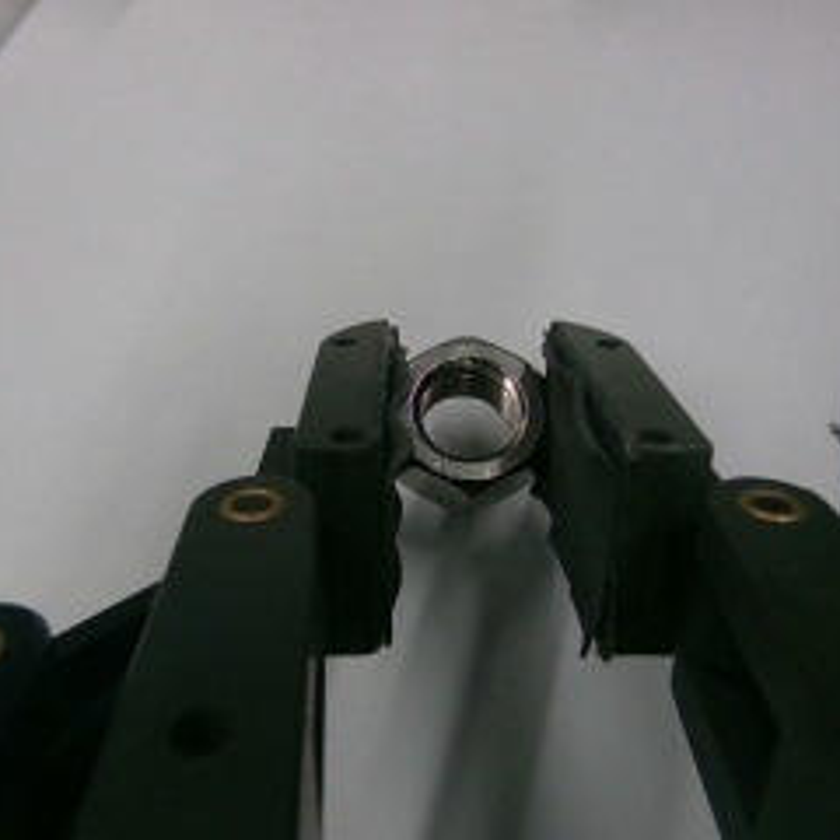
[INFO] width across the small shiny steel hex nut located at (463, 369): 0.7 in
